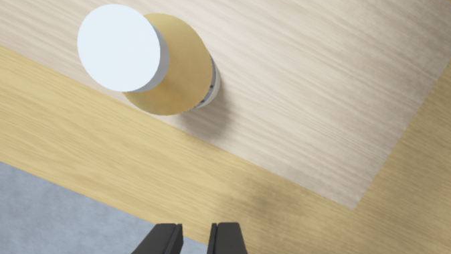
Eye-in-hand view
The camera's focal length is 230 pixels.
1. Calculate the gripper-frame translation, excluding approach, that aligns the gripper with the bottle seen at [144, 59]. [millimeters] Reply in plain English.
The in-plane displacement between the gripper axis and the bottle seen at [144, 59] amounts to 17mm to the left and 70mm up.
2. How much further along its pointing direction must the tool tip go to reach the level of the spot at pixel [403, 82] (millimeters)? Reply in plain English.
In the pointing direction, the distance still to close between the jaws and the spot at pixel [403, 82] is 173mm.
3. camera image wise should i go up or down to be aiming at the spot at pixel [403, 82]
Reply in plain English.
To aim directly at the spot at pixel [403, 82], the end effector must shift, in its own camera frame, up.
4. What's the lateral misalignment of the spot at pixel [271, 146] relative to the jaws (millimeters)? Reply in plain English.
The sideways correction needed to align the end effector with the spot at pixel [271, 146] is 58mm to the right.
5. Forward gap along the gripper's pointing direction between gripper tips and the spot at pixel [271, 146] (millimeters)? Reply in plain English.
Ignoring sideways offset, the spot at pixel [271, 146] is ahead of the fingertips along the approach axis by 172mm.
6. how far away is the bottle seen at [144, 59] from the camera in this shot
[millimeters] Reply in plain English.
The range from the camera to the bottle seen at [144, 59] is 88mm.
